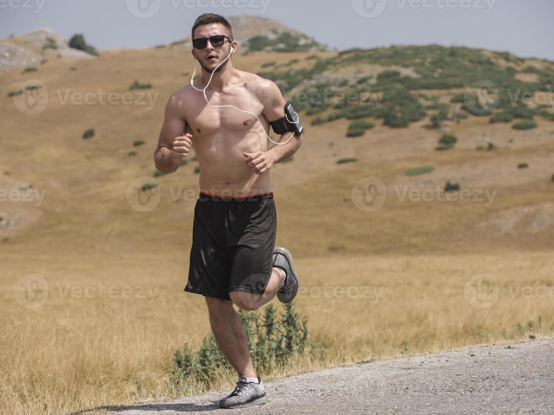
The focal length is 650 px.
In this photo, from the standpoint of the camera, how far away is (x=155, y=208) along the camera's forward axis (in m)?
46.7

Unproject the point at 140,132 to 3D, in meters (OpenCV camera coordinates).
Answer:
(-14.00, -7.69, 66.99)

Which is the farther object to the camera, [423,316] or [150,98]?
[150,98]

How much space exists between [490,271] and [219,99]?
20.6 m

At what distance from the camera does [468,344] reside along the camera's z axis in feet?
26.0

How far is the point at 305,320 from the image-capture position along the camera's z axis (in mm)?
7746

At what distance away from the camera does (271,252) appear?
5.13 m

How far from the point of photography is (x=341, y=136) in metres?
59.4

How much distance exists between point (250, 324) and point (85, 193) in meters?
47.4

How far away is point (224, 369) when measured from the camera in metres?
7.11

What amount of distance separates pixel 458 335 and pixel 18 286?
47.5 feet

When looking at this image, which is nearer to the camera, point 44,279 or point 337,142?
point 44,279

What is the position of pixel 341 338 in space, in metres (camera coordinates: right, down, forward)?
(0.96, 1.96, 9.80)

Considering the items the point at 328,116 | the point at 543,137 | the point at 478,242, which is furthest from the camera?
the point at 328,116

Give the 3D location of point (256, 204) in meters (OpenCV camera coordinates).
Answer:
(-0.16, -0.02, 5.12)

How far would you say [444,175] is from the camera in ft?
148

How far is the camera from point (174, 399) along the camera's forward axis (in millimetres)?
5436

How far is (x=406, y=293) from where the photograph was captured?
18520 mm

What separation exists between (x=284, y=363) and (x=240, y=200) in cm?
299

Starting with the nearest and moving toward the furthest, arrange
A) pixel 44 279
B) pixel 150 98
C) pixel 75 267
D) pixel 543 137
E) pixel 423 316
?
pixel 423 316, pixel 44 279, pixel 75 267, pixel 543 137, pixel 150 98

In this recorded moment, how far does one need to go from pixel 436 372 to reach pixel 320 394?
3.65 ft

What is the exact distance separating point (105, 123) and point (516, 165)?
44.5 m

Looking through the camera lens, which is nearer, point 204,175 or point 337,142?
point 204,175
